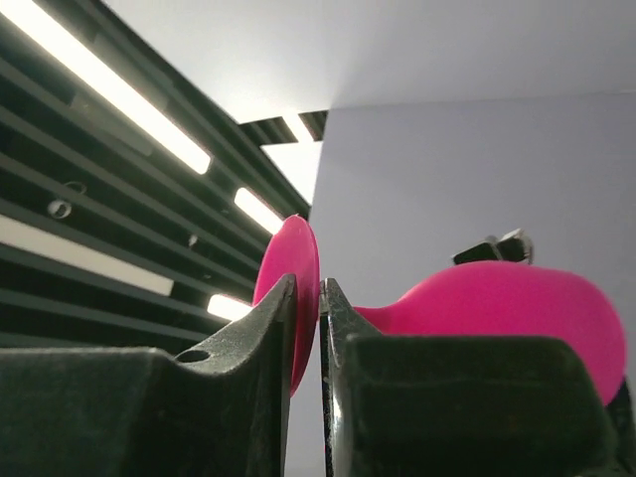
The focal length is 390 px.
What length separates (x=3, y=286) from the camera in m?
1.480

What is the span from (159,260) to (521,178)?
1874 mm

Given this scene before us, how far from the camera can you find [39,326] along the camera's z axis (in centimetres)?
160.5

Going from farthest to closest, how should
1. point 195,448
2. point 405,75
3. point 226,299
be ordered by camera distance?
point 226,299 > point 405,75 > point 195,448

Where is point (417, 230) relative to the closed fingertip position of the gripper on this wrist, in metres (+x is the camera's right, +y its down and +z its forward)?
(0.223, -0.030, 0.783)

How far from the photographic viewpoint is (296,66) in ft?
3.073

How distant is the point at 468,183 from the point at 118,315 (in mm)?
1783

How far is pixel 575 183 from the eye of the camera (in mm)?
842

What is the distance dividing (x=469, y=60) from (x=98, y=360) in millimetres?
973

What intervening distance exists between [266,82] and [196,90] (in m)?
1.420

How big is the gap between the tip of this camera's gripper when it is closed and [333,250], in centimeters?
84.6

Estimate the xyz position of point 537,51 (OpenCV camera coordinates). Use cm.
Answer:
(43.9, -38.3, 80.2)

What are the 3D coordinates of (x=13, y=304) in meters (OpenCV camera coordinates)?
(-1.205, 0.266, 1.492)

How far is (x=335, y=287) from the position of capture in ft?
0.414

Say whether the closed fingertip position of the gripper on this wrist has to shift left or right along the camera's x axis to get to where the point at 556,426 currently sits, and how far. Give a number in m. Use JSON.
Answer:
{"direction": "right", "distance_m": 0.021}

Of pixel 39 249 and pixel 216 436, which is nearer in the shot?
pixel 216 436

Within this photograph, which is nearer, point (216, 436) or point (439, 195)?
point (216, 436)

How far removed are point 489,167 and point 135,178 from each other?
169.1cm

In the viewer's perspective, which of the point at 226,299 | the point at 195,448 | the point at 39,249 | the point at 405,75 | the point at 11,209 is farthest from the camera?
the point at 226,299

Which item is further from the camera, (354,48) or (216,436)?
(354,48)

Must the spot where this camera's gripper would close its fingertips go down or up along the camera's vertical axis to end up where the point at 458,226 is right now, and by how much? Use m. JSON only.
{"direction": "up", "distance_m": 0.039}

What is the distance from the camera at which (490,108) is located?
0.960 metres

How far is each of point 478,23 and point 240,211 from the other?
2203 millimetres

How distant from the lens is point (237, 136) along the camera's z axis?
261.6 centimetres

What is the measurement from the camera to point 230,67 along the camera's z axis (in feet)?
3.176

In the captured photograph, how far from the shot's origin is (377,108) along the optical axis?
107.6 cm

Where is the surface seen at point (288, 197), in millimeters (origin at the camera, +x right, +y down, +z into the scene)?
(-313, -327, 3339)
